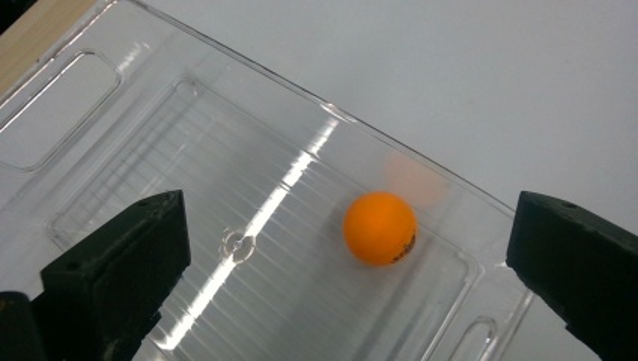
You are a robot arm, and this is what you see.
To place the bin at (98, 91) at the orange ball, which direction across the image would it travel, left or right? right
If the robot picked up the orange ball, which way would it have to carry it in the image to reach the bin at (98, 91), down or up? up
Is the orange ball too wide for a 5 centimetres grip? No.
Taking the bin at (98, 91) as the reference, is the orange ball closer or farther from the camera's point of view? closer
